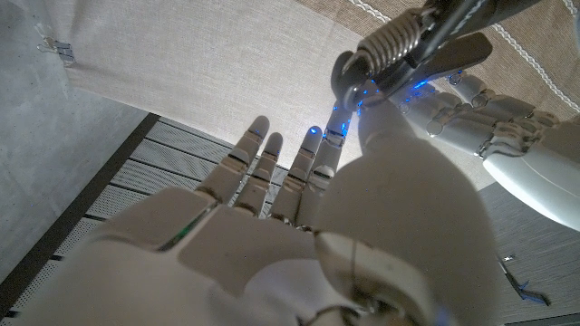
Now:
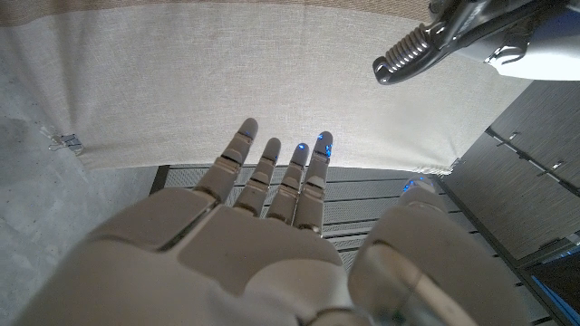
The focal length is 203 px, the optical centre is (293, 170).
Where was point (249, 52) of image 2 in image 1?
[270, 42]
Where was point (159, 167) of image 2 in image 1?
[148, 114]
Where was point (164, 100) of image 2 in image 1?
[173, 51]
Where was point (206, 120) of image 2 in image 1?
[207, 87]
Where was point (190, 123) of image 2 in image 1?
[192, 83]
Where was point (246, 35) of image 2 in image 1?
[273, 25]
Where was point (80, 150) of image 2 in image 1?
[70, 63]
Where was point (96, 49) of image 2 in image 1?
out of view
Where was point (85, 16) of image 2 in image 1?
out of view
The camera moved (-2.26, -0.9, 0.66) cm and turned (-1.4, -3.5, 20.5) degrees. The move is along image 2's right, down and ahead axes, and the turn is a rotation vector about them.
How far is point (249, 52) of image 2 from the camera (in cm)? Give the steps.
In image 1: (270, 42)
Lens distortion: small, but non-square pixels can throw off triangulation
Depth by eye: about 53.2 cm
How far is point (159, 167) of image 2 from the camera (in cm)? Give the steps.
In image 1: (148, 114)
Lens distortion: small
Corrected for the turn = (148, 114) rotated by (1.4, 3.5, -20.5) degrees = (155, 161)
Disparity in y = 161 - 167 = -6 px, too small to triangulate
Depth by eye: about 152.3 cm
